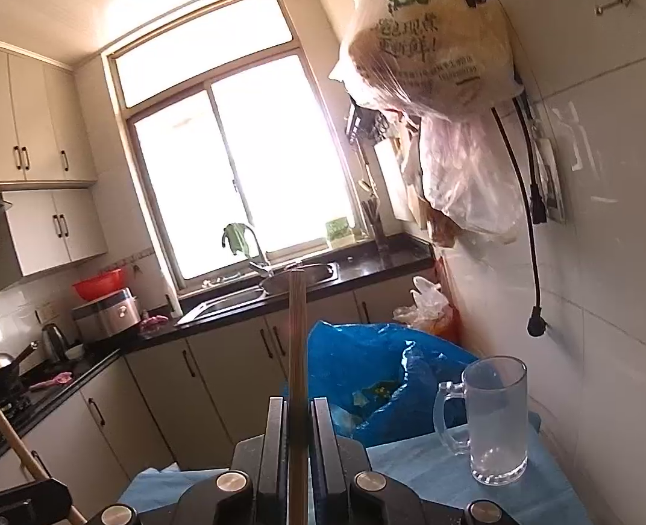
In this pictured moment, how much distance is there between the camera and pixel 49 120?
5.048 feet

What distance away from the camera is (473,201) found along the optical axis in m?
0.59

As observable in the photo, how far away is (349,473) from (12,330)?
6.694 feet

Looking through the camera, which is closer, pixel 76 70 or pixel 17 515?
pixel 17 515

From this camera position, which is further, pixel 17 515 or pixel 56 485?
pixel 56 485

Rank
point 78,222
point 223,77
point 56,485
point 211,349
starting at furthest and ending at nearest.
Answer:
point 223,77 > point 78,222 > point 211,349 > point 56,485

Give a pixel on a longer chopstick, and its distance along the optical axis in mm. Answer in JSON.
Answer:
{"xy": [297, 378], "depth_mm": 116}

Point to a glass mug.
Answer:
[495,420]

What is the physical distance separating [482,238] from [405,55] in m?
0.52

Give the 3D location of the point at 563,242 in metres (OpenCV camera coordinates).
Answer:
(0.359, -0.043, 0.470)

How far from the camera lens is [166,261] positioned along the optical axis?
2.04m

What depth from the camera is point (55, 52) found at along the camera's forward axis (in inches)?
61.19

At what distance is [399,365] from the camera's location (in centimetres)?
80.6

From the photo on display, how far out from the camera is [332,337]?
78.6 cm

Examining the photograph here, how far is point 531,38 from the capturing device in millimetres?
361

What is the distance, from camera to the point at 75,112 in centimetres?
179.7

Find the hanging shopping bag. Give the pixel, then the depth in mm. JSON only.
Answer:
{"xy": [425, 58], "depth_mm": 416}

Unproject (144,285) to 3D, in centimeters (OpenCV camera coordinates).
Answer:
(-105.3, 11.5, 201.2)

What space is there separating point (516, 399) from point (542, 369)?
13.51 inches

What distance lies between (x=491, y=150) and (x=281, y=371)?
1228mm
